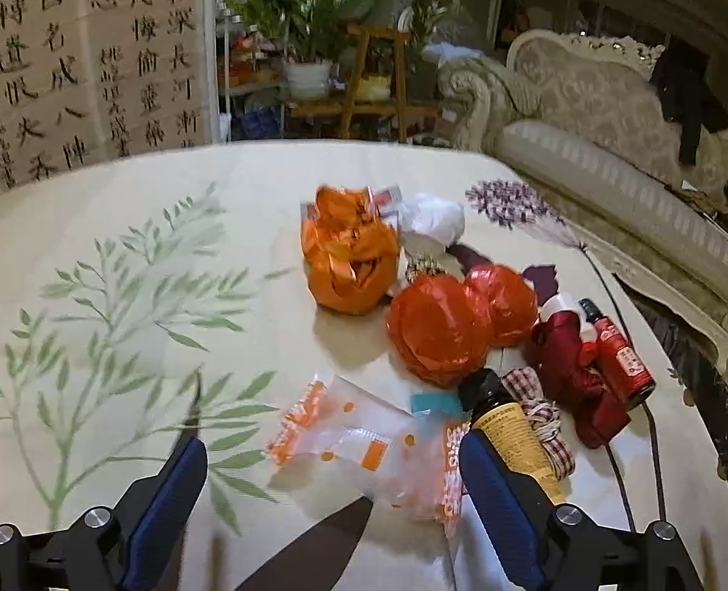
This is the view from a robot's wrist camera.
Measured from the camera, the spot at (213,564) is 9.7 centimeters away.
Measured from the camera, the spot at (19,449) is 10.6 centimeters away.
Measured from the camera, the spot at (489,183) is 36.6 centimeters away.
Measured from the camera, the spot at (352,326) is 19.2 centimeters away.
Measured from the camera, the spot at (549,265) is 26.2 centimeters away.
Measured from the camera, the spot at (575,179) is 128.8 centimeters away.
